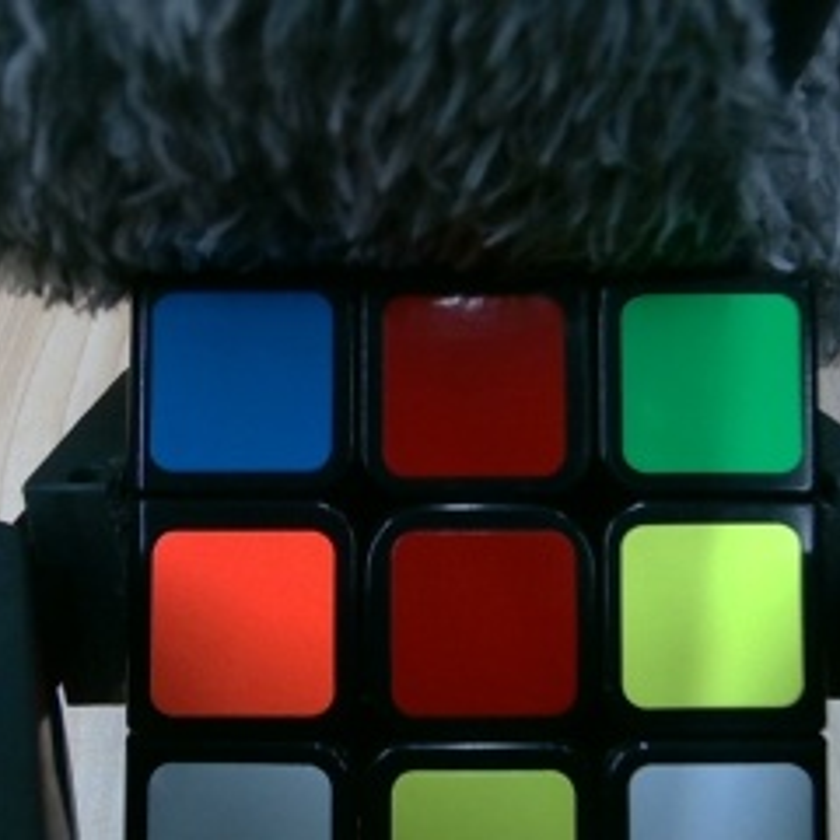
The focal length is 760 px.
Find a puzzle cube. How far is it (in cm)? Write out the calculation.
Location: (481, 579)
Opposite edges: (134, 558), (820, 558)
Size in the image = 820 - 134 = 686 px
True size ~ 6.3 cm
Depth = focal length * true size / size in the image = 760 * 6.3 / 686 = 7.0 cm
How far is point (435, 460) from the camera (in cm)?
7.1
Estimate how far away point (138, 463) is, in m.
0.072
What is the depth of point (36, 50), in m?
0.056
